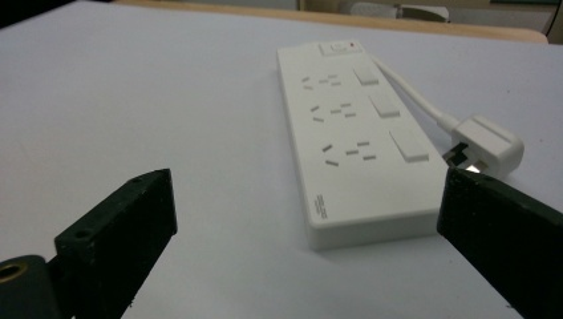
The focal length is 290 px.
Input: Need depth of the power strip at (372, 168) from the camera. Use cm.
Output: 17.0 centimeters
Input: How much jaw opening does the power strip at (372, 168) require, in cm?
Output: 8.5 centimeters
